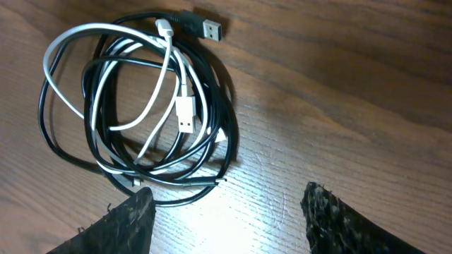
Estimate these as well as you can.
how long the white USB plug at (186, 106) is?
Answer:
2.6 cm.
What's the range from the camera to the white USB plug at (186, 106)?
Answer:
16.0 cm.
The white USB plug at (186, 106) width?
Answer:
1.3 cm.
